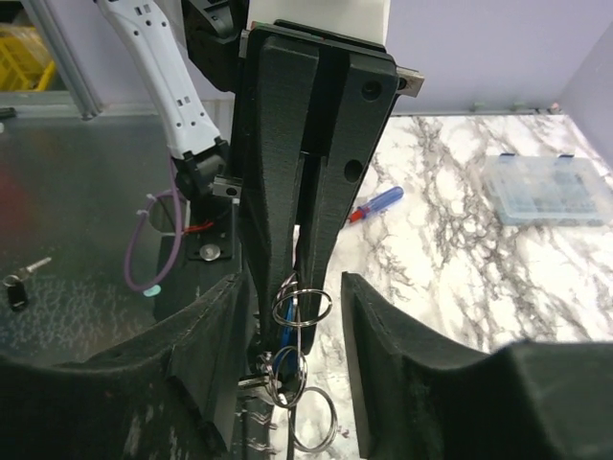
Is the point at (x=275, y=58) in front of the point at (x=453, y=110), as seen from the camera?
Yep.

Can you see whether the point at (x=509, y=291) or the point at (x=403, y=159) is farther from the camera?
point at (x=403, y=159)

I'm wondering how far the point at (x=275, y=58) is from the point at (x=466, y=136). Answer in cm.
74.2

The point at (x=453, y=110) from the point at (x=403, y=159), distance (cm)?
26.4

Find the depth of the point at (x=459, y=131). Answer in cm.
78.7

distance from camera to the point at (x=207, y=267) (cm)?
57.2

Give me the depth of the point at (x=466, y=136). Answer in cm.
78.0

